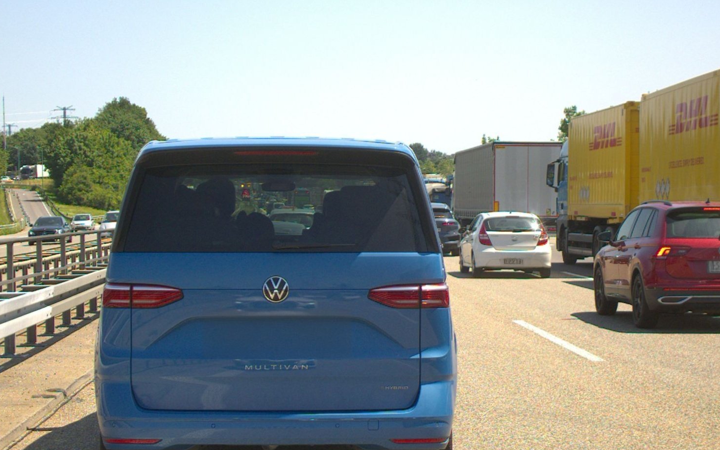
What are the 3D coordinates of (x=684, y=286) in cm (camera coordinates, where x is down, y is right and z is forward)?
(75, 399, 2072)

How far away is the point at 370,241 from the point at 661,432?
147 inches

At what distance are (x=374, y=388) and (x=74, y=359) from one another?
7.85 metres

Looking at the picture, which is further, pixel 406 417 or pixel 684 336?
pixel 684 336

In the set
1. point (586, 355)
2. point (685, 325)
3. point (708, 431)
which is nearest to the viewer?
point (708, 431)

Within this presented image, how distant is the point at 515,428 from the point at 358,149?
3.77 m

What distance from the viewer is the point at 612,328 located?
21.4 m

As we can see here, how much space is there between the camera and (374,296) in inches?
329

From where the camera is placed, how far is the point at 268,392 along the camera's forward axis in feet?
27.5

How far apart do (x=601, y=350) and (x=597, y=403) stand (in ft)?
17.0

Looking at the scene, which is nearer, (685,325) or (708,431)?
(708,431)

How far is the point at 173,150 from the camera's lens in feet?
28.4

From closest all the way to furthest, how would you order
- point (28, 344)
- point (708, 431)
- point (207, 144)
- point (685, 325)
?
point (207, 144) → point (708, 431) → point (28, 344) → point (685, 325)

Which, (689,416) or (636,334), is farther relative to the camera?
(636,334)

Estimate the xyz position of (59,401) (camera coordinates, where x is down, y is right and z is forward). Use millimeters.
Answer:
(1318, -2260, 12550)

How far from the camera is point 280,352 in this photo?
8.37 m

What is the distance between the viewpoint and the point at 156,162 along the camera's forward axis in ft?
28.0

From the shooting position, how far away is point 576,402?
13.2 m

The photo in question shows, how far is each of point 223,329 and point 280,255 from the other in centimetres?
47

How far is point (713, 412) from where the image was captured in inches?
498

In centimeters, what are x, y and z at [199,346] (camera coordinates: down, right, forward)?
(60, -80, 838)

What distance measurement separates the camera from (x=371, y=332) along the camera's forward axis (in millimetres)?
8453

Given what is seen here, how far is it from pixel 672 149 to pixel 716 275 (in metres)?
14.5
